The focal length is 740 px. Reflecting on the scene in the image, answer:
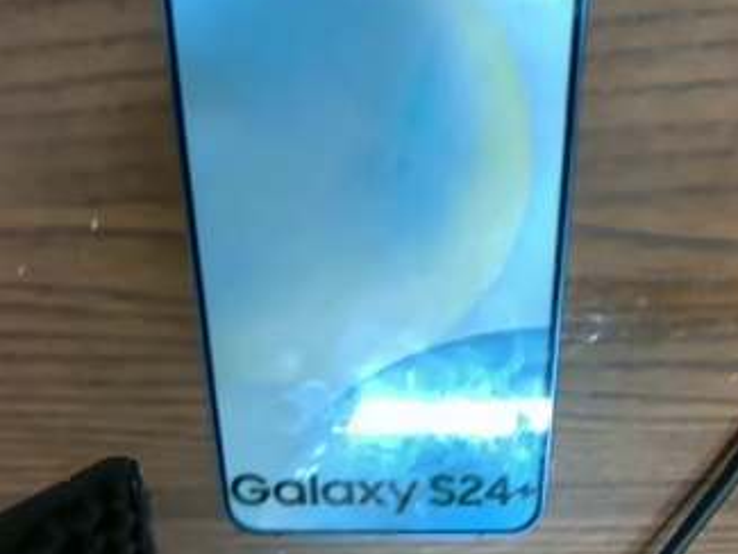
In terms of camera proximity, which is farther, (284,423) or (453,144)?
(284,423)

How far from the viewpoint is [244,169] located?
0.480ft

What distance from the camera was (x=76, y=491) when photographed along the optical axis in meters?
0.086

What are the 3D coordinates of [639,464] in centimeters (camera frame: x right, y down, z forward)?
(6.7, 4.7, 17.6)

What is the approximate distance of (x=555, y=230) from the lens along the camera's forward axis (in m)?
0.143

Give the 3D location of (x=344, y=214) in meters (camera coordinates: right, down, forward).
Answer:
(-0.004, -0.012, 0.147)

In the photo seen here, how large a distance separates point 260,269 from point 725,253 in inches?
3.90

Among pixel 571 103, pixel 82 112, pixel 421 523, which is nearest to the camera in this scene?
pixel 571 103

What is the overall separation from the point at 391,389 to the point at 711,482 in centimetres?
8.7

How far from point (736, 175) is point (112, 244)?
0.132m

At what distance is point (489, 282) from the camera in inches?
5.90

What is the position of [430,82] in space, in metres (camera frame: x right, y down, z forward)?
(0.011, -0.036, 0.134)

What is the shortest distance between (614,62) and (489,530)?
0.112 meters

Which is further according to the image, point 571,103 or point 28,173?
point 28,173

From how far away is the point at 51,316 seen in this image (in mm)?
174

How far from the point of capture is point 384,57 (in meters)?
0.133

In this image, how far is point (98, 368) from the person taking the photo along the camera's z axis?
0.587ft

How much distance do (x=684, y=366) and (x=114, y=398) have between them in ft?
0.429

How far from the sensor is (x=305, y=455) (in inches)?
6.81

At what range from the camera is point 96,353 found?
177 mm

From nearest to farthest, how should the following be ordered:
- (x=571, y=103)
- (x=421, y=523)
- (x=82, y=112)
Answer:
(x=571, y=103), (x=82, y=112), (x=421, y=523)

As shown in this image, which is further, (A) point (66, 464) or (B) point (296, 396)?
(A) point (66, 464)

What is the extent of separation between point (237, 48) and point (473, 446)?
0.318ft
